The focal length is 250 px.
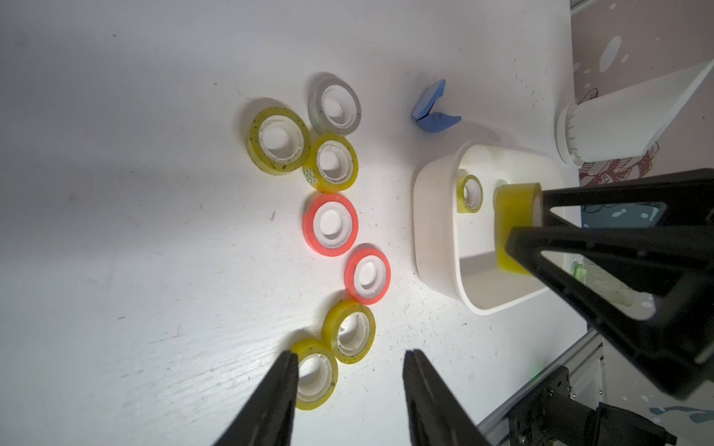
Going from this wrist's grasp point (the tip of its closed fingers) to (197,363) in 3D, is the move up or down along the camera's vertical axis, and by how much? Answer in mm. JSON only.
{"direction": "down", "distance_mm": 46}

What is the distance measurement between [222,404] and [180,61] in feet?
0.767

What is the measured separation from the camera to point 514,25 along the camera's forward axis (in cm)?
42.4

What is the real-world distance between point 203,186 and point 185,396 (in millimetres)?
137

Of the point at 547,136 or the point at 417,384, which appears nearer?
the point at 417,384

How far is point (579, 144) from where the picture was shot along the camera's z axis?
0.468m

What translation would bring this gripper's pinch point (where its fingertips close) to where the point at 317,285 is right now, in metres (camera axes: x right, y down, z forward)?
(-0.033, 0.006, 0.131)

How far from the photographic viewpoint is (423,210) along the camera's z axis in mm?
272

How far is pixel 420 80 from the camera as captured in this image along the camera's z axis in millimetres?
302

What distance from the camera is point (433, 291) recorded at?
304 millimetres

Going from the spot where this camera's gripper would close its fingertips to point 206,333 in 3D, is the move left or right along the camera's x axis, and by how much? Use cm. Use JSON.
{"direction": "left", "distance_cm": 10.6}

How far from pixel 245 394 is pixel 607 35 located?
2.919ft

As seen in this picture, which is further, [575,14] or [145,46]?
[575,14]

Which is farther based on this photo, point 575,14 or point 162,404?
point 575,14

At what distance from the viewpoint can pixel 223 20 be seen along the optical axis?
0.192 metres

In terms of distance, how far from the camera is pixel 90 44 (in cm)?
15.3

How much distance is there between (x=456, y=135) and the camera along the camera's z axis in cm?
33.5

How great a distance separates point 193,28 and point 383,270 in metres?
0.245

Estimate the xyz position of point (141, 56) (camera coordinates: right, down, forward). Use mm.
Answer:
(-140, -101, 166)

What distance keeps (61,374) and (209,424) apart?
92 mm

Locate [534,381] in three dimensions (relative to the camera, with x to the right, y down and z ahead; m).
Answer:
(0.311, 0.262, 0.429)

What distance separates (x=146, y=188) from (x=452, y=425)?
0.203 metres

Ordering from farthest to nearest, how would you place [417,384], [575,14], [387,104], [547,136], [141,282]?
[575,14]
[547,136]
[387,104]
[141,282]
[417,384]

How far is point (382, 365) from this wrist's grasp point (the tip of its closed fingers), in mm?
193

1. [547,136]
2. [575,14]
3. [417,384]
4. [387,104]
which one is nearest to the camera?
[417,384]

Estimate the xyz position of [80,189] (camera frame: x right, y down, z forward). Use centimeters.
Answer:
(-16.3, -1.6, 14.9)

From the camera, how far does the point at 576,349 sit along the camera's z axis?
52.2 centimetres
